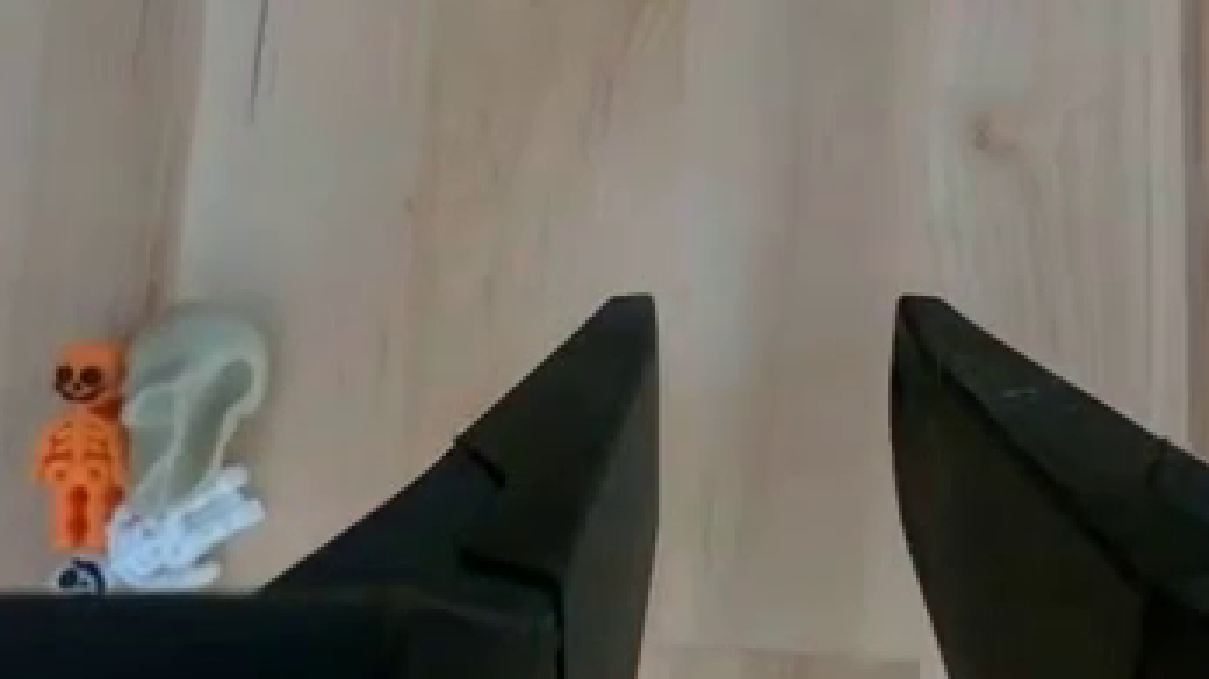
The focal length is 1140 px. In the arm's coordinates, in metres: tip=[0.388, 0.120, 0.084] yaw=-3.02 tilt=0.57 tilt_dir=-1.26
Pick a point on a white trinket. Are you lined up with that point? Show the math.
White trinket: pixel (182, 531)
Spot straight below the gripper: (809, 379)
Offset right in the image ≈ -0.102 m
Offset up in the image ≈ -0.024 m
Image right, in the arm's axes = (cos(yaw), sin(yaw)) = (cos(-3.02), sin(-3.02)) = (-0.993, -0.121)
Image up, in the arm's axes = (-sin(yaw), cos(yaw)) = (0.121, -0.993)
Move = offset right × image right + offset up × image up = -0.102 × (-0.993, -0.121) + (-0.024) × (0.121, -0.993) = (0.098, 0.036) m
New position = tip + move = (0.388, 0.120) + (0.098, 0.036) = (0.486, 0.156) m
Length of the move = √(0.098² + 0.036²) = 0.104 m
Lined up (within 0.02 m)? 0.104 ≥ 0.02, so no
